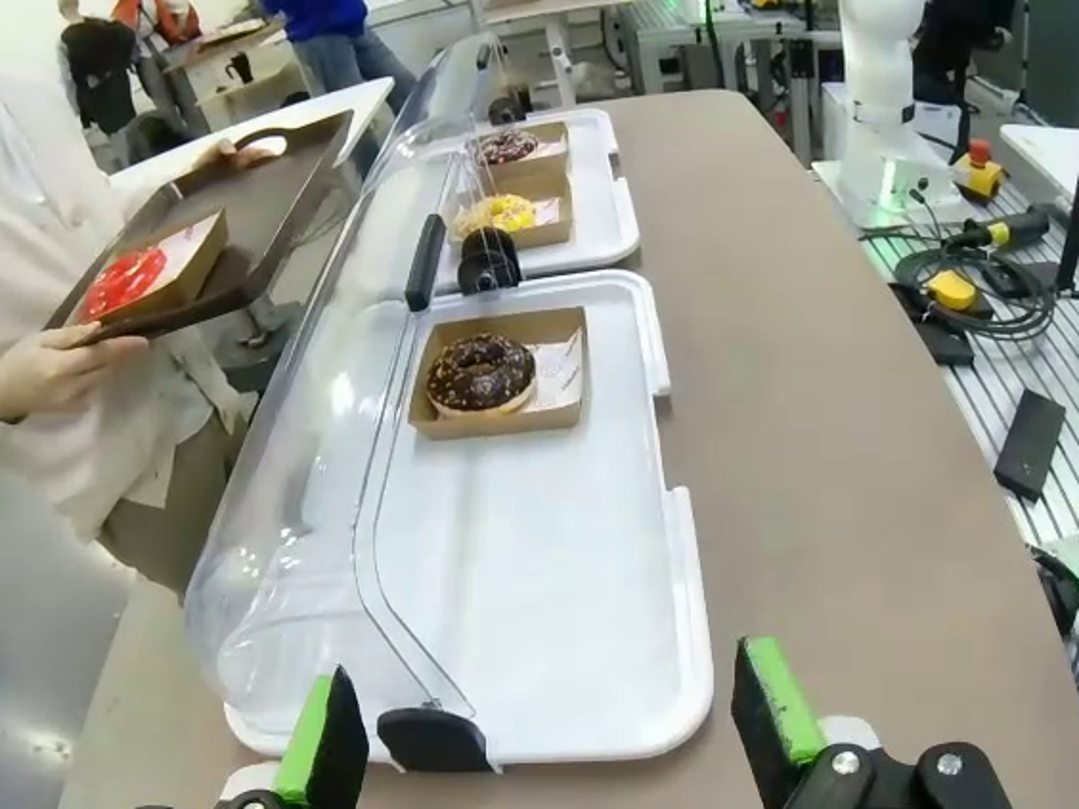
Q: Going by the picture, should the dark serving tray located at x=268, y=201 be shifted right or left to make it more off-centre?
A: left
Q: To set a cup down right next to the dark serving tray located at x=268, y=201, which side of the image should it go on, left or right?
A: left
